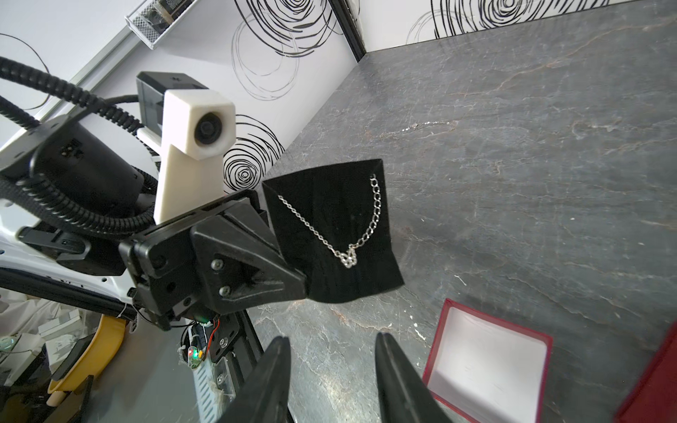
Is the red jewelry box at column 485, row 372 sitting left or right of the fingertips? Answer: Right.
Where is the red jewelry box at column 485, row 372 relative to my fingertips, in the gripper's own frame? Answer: 14.0 cm right, 13.3 cm down, 7.1 cm forward.
